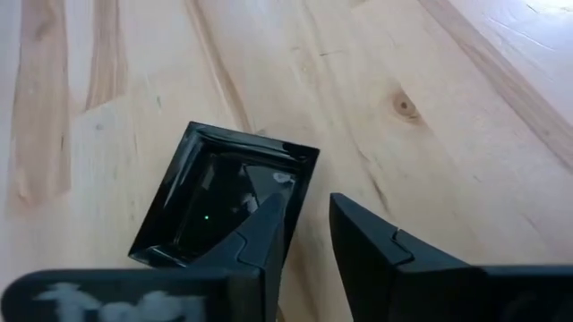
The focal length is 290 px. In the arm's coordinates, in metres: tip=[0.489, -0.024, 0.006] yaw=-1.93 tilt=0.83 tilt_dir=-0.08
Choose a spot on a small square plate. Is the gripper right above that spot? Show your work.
Small square plate: pixel (234, 166)
Going straight down, the gripper lands at: (318, 215)
Gap right in the image ≈ -0.036 m
Gap up in the image ≈ 0.023 m
Image right, in the arm's axes = (cos(yaw), sin(yaw)) = (cos(-1.93), sin(-1.93)) = (-0.352, -0.936)
Image up, in the arm's axes = (-sin(yaw), cos(yaw)) = (0.936, -0.352)
Move = gap right × image right + gap up × image up = -0.036 × (-0.352, -0.936) + 0.023 × (0.936, -0.352) = (0.034, 0.026) m
Goal = tip + move = (0.489, -0.024) + (0.034, 0.026) = (0.523, 0.002) m
Distance to move = √(0.034² + 0.026²) = 0.043 m
Lined up (within 0.02 m)? 0.043 ≥ 0.02, so no
